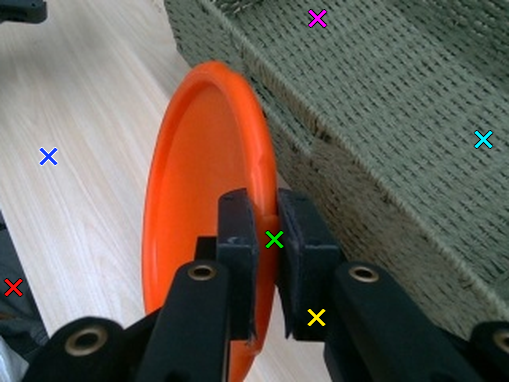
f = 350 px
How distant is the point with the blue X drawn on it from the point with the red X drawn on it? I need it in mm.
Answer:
169
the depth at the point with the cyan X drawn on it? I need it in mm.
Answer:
337
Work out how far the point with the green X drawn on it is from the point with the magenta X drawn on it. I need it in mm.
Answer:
383
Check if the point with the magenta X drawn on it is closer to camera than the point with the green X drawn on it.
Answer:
No.
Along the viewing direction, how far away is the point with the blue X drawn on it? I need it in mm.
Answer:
352
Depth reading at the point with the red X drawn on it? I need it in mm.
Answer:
387
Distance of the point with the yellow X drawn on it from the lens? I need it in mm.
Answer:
77
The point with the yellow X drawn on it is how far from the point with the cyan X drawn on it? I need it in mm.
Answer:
336
